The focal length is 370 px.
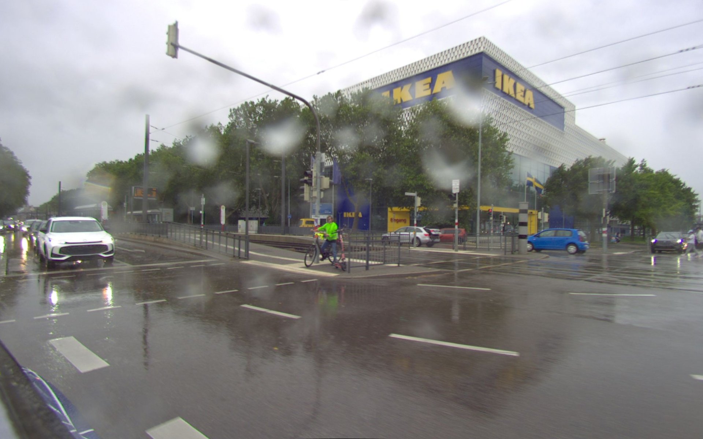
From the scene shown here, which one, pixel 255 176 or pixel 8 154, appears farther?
pixel 8 154

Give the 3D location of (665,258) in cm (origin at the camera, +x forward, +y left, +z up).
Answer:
(2711, -2366, -292)

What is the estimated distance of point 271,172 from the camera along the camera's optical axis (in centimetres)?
5521

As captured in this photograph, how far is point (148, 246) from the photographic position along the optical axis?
21.5 metres

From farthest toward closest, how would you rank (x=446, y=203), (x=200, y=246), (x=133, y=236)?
(x=446, y=203) → (x=133, y=236) → (x=200, y=246)

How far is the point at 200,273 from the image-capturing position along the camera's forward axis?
688 inches

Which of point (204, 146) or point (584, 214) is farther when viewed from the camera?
point (204, 146)

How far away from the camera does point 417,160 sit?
4557cm

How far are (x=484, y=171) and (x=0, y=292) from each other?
39827 millimetres

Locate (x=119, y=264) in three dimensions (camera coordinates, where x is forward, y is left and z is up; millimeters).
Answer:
(13349, 8283, -1644)

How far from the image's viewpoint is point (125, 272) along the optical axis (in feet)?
36.5

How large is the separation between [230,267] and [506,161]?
129 ft

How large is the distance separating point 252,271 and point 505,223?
34.2 m

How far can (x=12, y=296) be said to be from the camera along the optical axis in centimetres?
750

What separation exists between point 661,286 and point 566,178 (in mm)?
47692

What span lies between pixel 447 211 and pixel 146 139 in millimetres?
30585

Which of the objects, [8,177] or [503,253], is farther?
[8,177]

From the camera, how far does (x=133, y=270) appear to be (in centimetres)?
1161

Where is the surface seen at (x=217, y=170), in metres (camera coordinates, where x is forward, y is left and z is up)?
(54.07, 19.00, 6.84)

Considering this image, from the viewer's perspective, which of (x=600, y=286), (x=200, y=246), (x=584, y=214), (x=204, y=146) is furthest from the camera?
(x=204, y=146)

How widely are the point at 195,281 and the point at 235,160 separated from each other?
137 feet

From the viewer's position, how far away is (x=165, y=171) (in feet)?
207

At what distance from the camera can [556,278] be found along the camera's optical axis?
31.9ft
